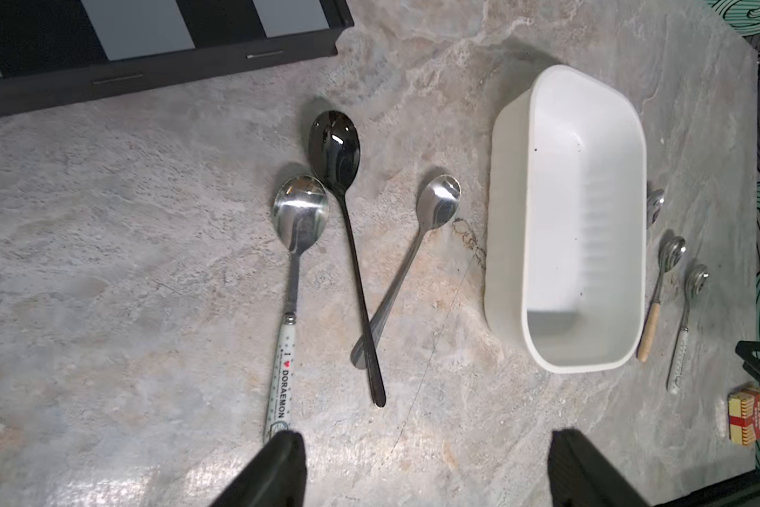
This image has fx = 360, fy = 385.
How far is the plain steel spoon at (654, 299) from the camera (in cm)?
47.0
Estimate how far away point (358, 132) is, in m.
0.287
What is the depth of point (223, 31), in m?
0.205
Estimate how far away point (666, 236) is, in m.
0.496
